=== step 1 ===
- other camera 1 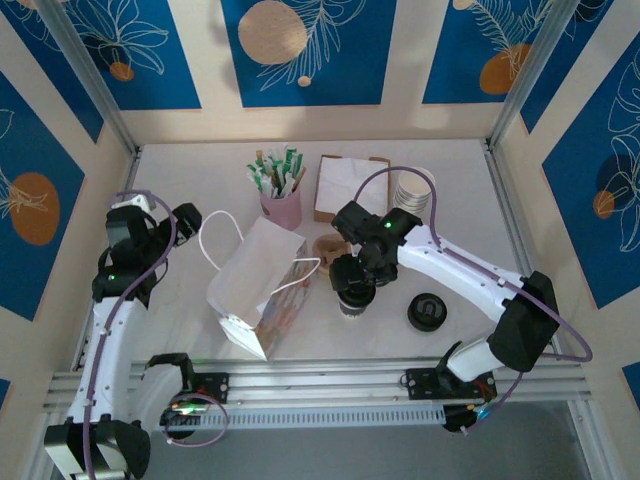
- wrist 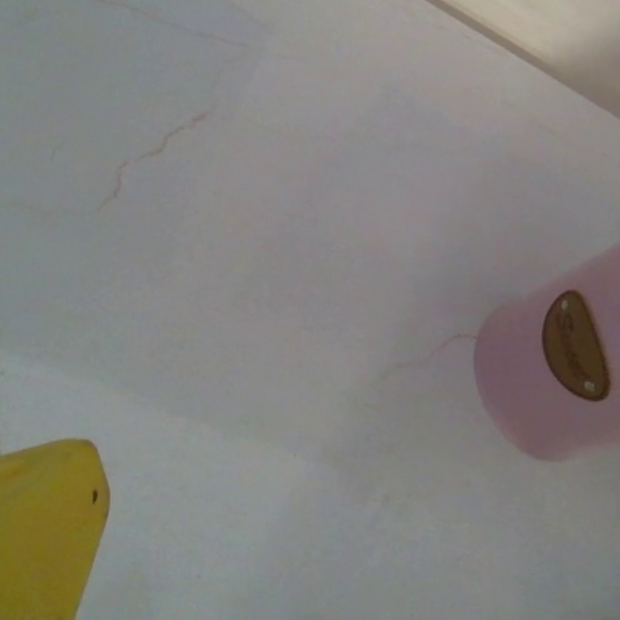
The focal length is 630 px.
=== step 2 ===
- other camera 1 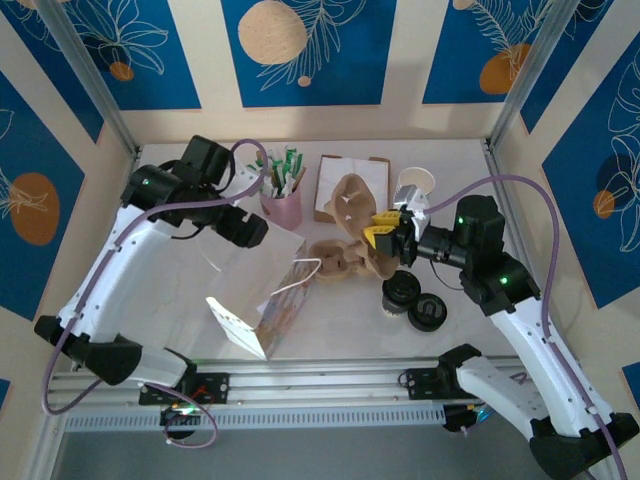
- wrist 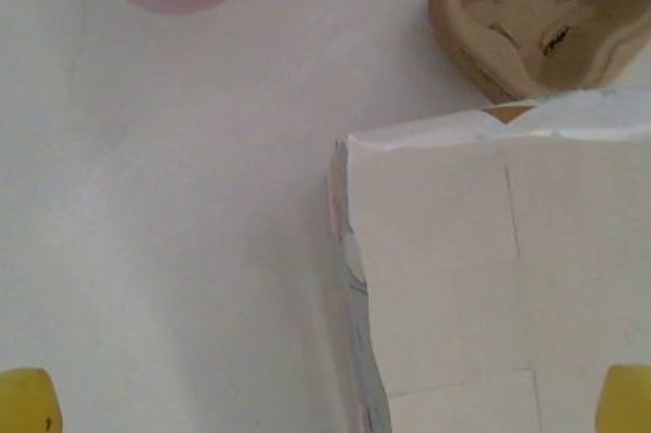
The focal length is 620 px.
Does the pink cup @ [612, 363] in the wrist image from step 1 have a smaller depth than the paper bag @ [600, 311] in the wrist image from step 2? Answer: Yes
